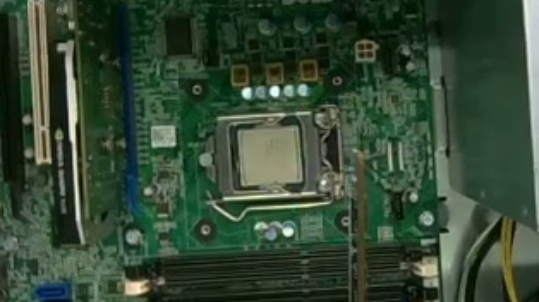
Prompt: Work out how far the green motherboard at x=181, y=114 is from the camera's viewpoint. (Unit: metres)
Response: The depth is 0.364 metres.

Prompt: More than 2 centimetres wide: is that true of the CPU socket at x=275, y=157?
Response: Yes

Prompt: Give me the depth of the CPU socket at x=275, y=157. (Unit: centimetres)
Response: 35.8 centimetres or so.

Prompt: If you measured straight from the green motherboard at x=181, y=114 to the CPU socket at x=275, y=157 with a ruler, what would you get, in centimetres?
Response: Best guess: 5.6 centimetres.

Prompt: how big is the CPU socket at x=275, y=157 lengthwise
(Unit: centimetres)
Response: Best guess, 6.6 centimetres.

